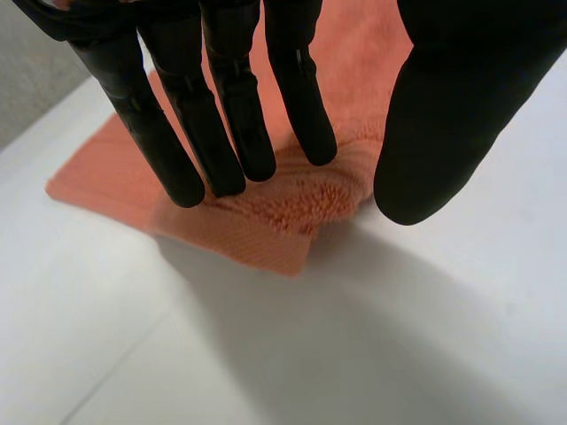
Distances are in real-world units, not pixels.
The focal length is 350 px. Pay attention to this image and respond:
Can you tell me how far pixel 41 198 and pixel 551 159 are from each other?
40.4 centimetres

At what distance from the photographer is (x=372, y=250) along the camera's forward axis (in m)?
0.152

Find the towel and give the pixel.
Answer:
(266, 221)

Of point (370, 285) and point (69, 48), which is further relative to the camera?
point (69, 48)

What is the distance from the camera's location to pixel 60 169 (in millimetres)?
350

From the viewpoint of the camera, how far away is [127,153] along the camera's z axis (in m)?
0.310

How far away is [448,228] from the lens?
5.70 inches

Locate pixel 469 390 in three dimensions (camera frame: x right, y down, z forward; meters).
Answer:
(0.060, 0.057, 0.111)

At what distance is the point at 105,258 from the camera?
23.4 centimetres

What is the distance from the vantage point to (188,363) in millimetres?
158

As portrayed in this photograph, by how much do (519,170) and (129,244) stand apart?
22.5cm

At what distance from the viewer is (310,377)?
13.2cm

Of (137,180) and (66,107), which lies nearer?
(137,180)

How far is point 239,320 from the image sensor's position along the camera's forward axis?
159mm

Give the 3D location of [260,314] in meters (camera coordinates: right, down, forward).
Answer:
(-0.011, 0.045, 0.156)

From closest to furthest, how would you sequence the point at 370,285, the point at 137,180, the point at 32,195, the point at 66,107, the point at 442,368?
the point at 442,368 → the point at 370,285 → the point at 137,180 → the point at 32,195 → the point at 66,107

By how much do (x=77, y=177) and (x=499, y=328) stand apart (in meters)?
0.346

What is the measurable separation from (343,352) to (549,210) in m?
0.099
